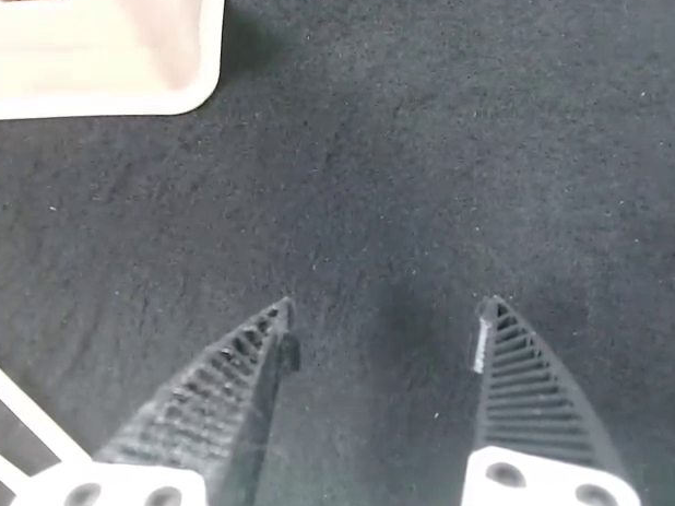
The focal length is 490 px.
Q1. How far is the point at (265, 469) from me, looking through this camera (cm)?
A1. 15.2 centimeters

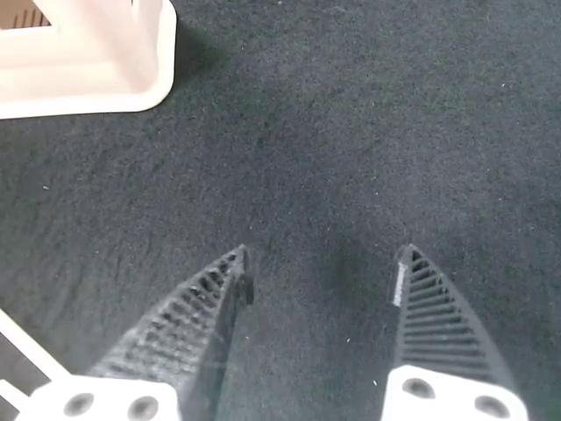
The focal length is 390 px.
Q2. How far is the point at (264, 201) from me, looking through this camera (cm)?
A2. 17.7 centimeters

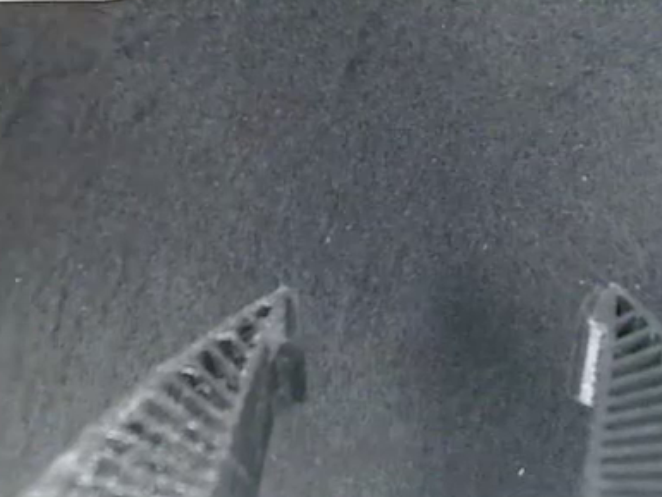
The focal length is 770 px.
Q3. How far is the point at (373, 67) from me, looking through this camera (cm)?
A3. 17.8 centimeters

